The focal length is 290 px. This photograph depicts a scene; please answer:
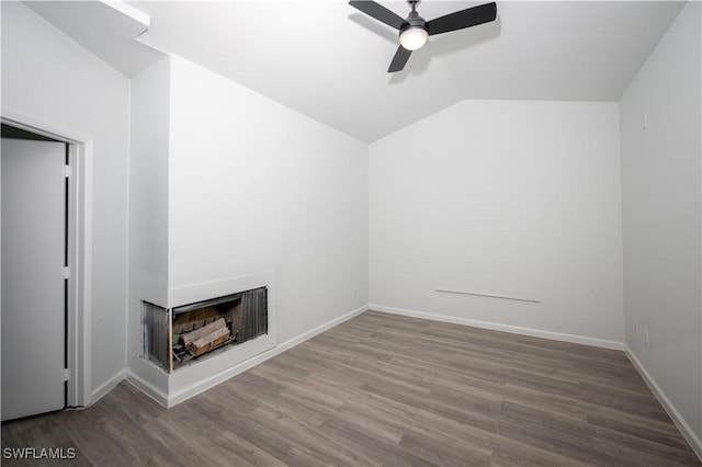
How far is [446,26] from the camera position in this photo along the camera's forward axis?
207cm

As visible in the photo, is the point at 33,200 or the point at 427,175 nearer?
the point at 33,200

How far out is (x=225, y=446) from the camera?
176 centimetres

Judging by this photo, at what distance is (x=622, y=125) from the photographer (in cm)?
310

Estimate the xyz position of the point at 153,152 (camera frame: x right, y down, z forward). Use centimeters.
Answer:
(-160, -65, 234)

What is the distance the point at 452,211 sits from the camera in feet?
13.5

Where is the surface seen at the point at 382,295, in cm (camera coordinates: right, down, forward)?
(51, 101, 470)

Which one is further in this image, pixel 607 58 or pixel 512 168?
pixel 512 168

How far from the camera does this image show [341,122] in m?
3.92

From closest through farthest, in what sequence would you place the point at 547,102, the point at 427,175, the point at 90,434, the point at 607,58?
1. the point at 90,434
2. the point at 607,58
3. the point at 547,102
4. the point at 427,175

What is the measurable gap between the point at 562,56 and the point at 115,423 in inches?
181

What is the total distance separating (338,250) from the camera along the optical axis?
13.5 feet

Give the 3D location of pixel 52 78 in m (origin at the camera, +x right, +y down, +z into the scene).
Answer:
(-2.00, -1.04, 1.94)

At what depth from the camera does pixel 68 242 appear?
2.17 metres

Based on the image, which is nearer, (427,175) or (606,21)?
(606,21)

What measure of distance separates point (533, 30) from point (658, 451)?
3022 millimetres

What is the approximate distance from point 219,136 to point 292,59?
0.94 metres

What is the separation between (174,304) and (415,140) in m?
3.76

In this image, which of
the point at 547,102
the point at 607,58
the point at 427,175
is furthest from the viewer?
the point at 427,175

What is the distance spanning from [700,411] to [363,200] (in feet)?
12.7

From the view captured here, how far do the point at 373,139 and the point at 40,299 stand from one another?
4.20 meters

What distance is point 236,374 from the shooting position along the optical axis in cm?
262

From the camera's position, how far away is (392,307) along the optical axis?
182 inches
